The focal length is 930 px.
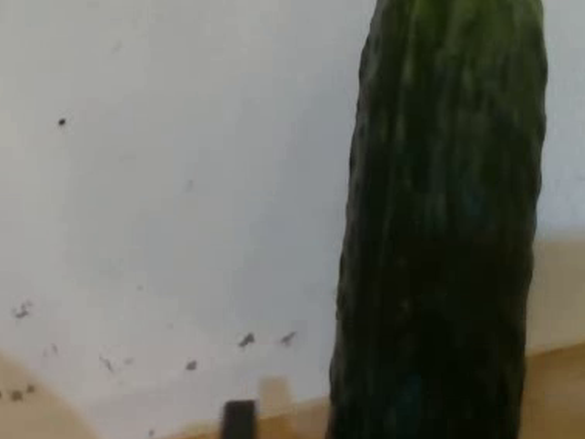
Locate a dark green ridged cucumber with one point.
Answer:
(440, 254)

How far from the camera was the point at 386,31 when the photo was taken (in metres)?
0.198

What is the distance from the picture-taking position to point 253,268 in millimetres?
250

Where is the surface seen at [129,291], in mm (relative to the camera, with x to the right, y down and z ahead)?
(-46, 20, 261)

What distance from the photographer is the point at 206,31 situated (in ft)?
0.847

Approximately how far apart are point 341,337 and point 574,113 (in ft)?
0.270

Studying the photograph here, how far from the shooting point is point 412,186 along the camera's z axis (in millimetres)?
185

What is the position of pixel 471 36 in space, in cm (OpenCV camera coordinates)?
(3.5, -3.6, 18.9)

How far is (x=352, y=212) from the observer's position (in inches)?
7.78

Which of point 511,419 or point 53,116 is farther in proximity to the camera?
point 53,116

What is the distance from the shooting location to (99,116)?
0.267 m

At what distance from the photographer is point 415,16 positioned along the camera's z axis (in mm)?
193

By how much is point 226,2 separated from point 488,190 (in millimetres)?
106

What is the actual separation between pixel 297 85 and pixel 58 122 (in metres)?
0.073

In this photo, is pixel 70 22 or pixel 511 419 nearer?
pixel 511 419

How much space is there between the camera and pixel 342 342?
19.4 cm

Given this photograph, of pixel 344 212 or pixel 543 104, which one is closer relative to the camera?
pixel 543 104

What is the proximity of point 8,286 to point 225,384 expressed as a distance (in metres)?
0.073
